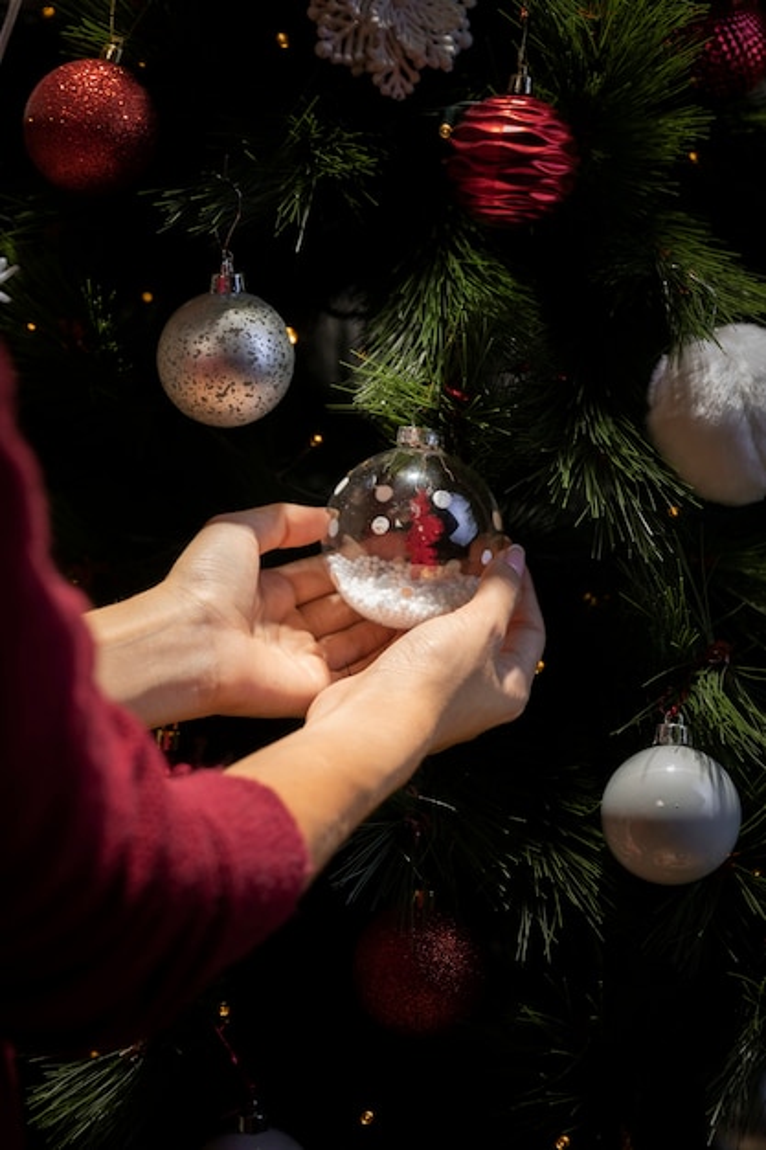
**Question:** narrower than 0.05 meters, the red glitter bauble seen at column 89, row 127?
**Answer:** no

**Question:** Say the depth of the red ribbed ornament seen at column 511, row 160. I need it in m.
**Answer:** 1.25 meters

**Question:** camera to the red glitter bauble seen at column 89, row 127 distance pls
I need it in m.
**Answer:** 1.26 meters

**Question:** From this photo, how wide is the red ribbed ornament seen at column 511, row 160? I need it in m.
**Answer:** 0.08 meters

